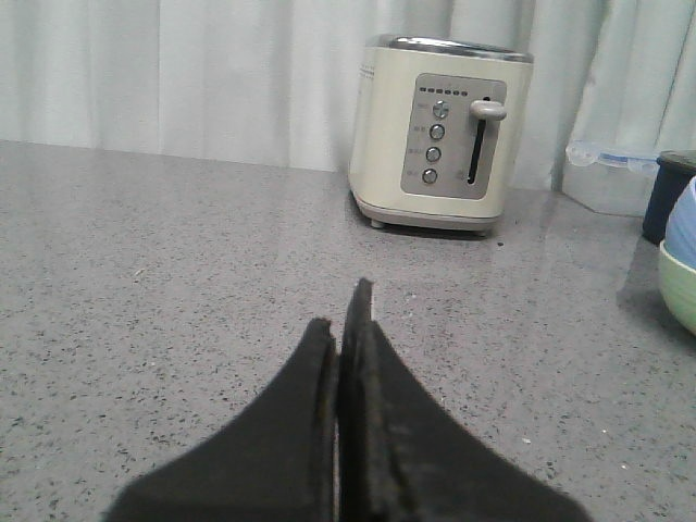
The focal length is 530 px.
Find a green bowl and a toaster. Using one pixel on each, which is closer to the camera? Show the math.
Green bowl: pixel (678, 277), depth ≈ 35.2 cm
Toaster: pixel (440, 114), depth ≈ 48.0 cm
Compare the depths: 35.2 < 48.0
Closer to the camera: green bowl
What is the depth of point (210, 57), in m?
0.70
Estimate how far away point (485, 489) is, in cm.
6.1
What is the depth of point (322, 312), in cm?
35.5
